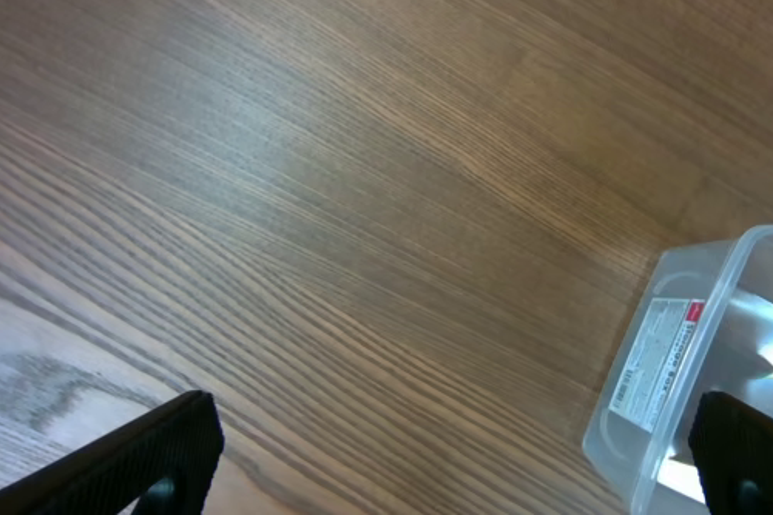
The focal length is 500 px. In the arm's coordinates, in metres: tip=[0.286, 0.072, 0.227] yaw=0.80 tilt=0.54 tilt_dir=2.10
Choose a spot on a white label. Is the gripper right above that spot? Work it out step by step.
White label: at (661, 346)
Going straight down, the gripper lands at: (399, 311)
Gap right in the image ≈ 0.154 m
Gap up in the image ≈ -0.016 m
Image right, in the arm's axes = (cos(yaw), sin(yaw)) = (cos(0.80), sin(0.80)) = (0.697, 0.717)
Image up, in the arm's axes = (-sin(yaw), cos(yaw)) = (-0.717, 0.697)
Move = gap right × image right + gap up × image up = 0.154 × (0.697, 0.717) + (-0.016) × (-0.717, 0.697) = (0.119, 0.099) m
Goal = tip + move = (0.286, 0.072) + (0.119, 0.099) = (0.405, 0.171) m
Length of the move = √(0.119² + 0.099²) = 0.155 m
Lined up (within 0.02 m)? 0.155 ≥ 0.02, so no
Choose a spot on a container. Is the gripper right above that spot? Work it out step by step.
Container: at (770, 323)
Going straight down, the gripper lands at: (399, 311)
Gap right in the image ≈ 0.280 m
Gap up in the image ≈ -0.010 m
Image right, in the arm's axes = (cos(yaw), sin(yaw)) = (cos(0.80), sin(0.80)) = (0.697, 0.717)
Image up, in the arm's axes = (-sin(yaw), cos(yaw)) = (-0.717, 0.697)
Move = gap right × image right + gap up × image up = 0.280 × (0.697, 0.717) + (-0.010) × (-0.717, 0.697) = (0.202, 0.194) m
Goal = tip + move = (0.286, 0.072) + (0.202, 0.194) = (0.488, 0.266) m
Length of the move = √(0.202² + 0.194²) = 0.280 m
Lined up (within 0.02 m)? 0.280 ≥ 0.02, so no
